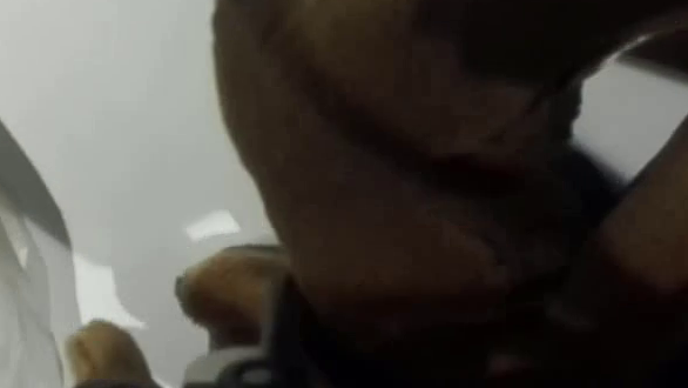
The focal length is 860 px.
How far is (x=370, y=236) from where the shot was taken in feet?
0.404

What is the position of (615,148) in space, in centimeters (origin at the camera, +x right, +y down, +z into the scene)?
(5.3, -0.9, 17.1)

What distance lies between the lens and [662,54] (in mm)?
159

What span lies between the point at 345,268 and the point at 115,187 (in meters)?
0.094

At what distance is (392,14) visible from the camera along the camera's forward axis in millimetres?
109

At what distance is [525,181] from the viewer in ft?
0.402

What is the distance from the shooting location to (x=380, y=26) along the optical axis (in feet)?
0.360

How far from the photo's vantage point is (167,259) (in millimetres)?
212

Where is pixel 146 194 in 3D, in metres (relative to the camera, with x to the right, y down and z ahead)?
(-0.047, 0.000, 0.202)

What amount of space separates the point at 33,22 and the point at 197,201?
0.053 meters

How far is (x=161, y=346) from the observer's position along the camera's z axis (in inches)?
9.05

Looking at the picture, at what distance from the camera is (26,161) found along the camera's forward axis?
0.204 metres

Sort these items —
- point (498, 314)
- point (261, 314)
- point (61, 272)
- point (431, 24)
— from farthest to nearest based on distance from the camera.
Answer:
point (61, 272) > point (261, 314) > point (498, 314) > point (431, 24)

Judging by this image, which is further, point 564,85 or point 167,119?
point 167,119

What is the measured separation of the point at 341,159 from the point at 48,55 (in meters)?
0.097

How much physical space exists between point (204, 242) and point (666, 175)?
11.9 cm

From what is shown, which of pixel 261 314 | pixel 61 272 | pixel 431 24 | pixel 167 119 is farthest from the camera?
pixel 61 272

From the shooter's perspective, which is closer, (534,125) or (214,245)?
(534,125)

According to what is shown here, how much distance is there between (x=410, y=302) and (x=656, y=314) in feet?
0.112

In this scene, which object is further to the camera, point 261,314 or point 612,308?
point 261,314

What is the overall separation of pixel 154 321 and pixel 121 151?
5.2cm

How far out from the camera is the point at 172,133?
0.191m

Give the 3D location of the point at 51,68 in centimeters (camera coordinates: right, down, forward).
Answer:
(-6.5, -2.8, 18.8)
